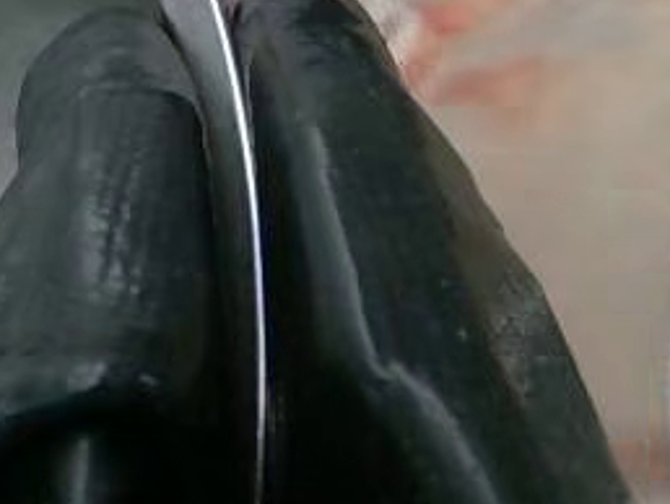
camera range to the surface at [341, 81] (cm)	7.3
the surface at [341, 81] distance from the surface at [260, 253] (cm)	1.4
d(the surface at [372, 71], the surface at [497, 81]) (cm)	26.7
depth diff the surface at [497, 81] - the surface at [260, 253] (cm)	26.7
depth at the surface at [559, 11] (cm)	34.2
